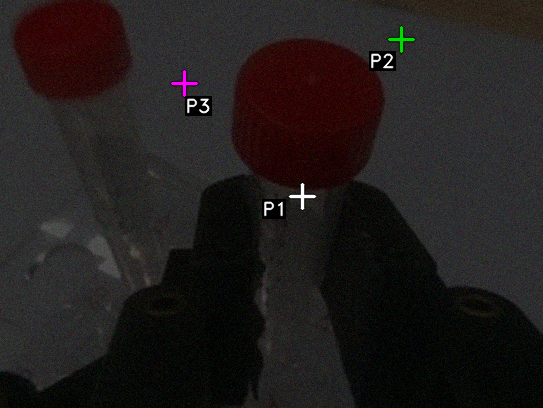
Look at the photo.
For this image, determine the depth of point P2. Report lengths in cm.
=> 29.7
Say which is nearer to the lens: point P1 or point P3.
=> point P1
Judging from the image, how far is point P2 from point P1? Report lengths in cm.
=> 25.5
